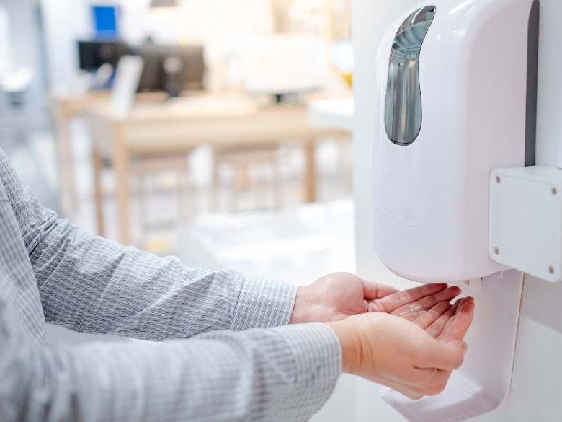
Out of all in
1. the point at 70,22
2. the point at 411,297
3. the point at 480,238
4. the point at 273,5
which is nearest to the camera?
the point at 480,238

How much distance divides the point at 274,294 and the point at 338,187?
402 cm

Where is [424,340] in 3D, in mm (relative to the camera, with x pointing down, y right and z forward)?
(121, 134, 511)

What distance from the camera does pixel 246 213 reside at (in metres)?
1.68

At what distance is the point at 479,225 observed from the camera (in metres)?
0.51

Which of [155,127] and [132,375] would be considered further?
[155,127]

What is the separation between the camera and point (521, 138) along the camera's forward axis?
0.51m

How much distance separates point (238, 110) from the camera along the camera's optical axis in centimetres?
316

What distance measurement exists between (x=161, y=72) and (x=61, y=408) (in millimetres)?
3946

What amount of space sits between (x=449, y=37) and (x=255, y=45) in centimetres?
287

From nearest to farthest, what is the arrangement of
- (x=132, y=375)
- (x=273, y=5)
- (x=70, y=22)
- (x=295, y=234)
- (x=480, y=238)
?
(x=132, y=375), (x=480, y=238), (x=295, y=234), (x=273, y=5), (x=70, y=22)

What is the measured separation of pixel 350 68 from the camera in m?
2.86

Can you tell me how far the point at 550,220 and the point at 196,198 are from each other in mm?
4161

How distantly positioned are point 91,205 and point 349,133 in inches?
85.8

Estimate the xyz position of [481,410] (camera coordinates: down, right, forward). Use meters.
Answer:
(0.22, 0.22, 0.59)

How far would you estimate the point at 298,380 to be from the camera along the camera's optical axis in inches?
18.3

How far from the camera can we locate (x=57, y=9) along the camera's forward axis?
348 inches

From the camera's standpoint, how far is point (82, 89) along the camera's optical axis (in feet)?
17.6

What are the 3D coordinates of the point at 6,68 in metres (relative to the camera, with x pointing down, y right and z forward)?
(-2.40, -4.63, 9.45)

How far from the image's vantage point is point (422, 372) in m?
0.51

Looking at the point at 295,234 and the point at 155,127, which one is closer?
the point at 295,234

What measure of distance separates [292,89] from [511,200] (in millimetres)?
2937

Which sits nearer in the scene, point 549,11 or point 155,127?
point 549,11
